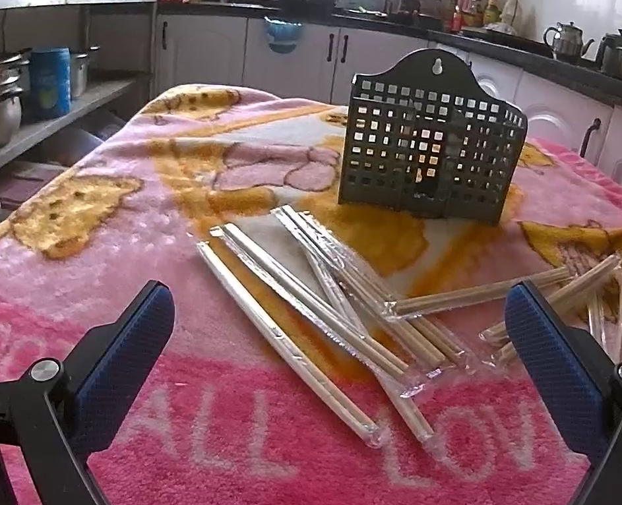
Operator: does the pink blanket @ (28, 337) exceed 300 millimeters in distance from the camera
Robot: no
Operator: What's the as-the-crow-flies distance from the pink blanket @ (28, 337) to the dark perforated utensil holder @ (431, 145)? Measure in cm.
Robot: Somewhere around 36.9 centimeters.
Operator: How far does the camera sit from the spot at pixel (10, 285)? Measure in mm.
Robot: The spot at pixel (10, 285) sits about 235 millimeters away.
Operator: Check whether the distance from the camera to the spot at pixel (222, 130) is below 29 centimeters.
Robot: no
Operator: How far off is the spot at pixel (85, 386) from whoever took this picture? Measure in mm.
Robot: Roughly 70 millimeters from the viewpoint.
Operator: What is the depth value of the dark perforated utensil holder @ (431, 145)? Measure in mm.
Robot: The camera is 368 millimeters from the dark perforated utensil holder @ (431, 145).
